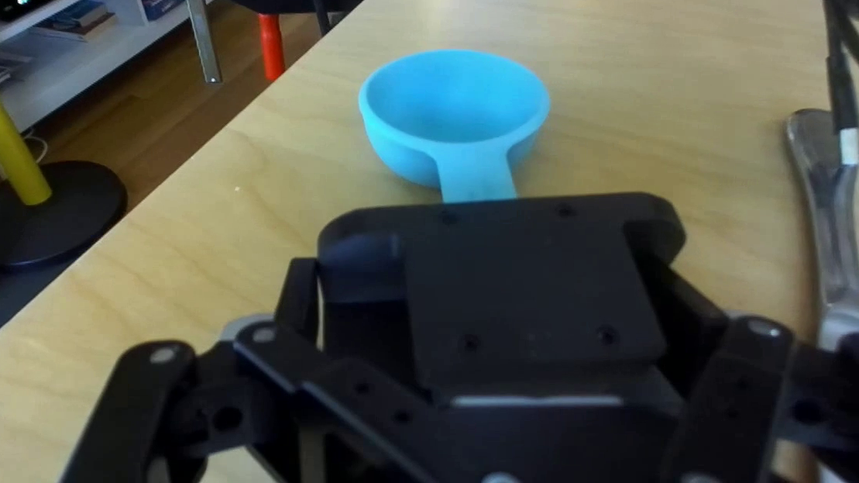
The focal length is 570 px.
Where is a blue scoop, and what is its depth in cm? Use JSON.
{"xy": [454, 104], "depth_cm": 23.6}
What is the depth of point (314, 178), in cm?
23.2
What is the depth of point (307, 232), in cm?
21.0
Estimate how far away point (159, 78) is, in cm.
173.1
